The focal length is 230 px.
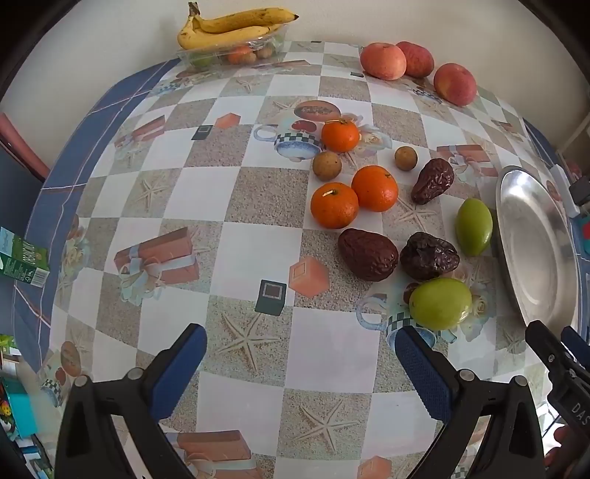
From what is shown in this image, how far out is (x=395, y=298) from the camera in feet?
0.53

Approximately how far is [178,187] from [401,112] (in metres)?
0.27

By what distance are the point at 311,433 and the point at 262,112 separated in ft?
1.04

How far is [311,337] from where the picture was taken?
155 mm

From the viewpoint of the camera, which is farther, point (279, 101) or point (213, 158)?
point (279, 101)

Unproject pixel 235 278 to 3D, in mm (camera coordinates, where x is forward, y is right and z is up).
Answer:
(168, -48, -15)

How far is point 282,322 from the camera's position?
0.520 feet

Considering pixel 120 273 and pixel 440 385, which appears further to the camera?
pixel 120 273

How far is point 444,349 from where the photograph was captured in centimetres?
14.9

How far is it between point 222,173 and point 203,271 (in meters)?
0.10

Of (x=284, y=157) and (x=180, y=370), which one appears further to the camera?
(x=284, y=157)

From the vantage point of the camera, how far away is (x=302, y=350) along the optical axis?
153mm

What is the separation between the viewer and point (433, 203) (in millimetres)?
188

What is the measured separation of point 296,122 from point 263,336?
215mm

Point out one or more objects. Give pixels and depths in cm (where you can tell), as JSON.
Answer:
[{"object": "clear plastic tray", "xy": [229, 55]}, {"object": "round green fruit", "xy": [440, 303], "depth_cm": 13.0}]

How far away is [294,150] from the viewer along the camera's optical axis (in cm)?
20.4

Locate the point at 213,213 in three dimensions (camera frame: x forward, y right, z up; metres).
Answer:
(0.184, -0.074, 0.040)

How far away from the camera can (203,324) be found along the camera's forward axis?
6.25 inches
